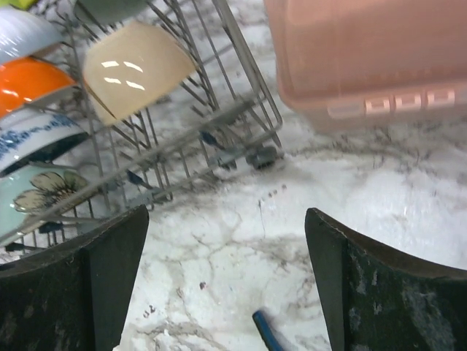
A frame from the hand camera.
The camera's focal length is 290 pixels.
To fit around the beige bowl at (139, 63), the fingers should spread 9.2 cm.
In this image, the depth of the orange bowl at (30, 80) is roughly 36.0 cm.
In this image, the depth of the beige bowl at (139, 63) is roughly 24.4 cm.
